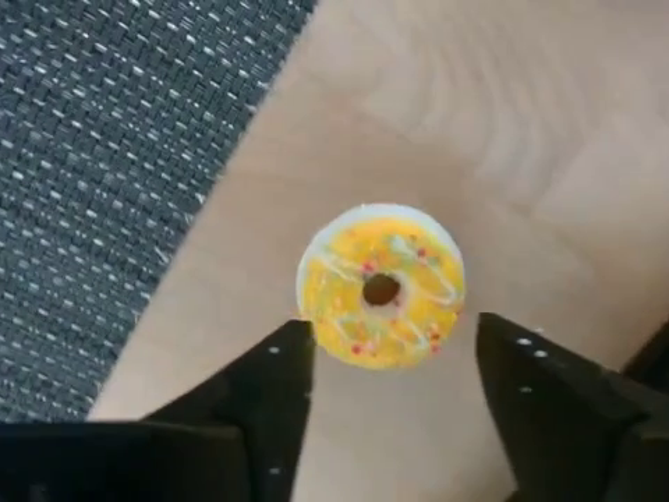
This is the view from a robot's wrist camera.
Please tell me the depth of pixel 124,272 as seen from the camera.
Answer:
13.4 cm.
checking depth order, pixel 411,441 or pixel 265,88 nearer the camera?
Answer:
Pixel 265,88.
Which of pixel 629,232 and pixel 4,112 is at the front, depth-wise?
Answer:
Pixel 4,112.
